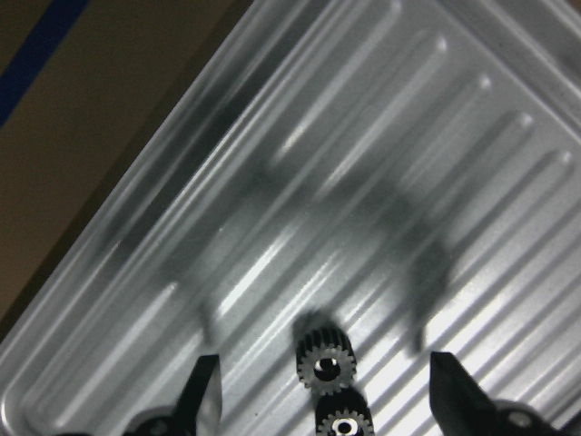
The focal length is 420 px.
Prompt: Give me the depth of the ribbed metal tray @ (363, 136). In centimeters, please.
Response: Close to 14.6 centimeters.

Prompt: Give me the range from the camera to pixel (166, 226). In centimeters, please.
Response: The depth is 15.4 centimeters.

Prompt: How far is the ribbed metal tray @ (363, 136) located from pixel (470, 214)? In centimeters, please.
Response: Straight line: 4.7 centimeters.

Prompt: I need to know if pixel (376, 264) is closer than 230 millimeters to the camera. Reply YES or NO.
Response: YES

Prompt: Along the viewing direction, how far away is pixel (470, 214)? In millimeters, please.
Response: About 150 millimeters from the camera.

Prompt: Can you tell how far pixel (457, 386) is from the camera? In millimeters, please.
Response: It's 124 millimeters away.

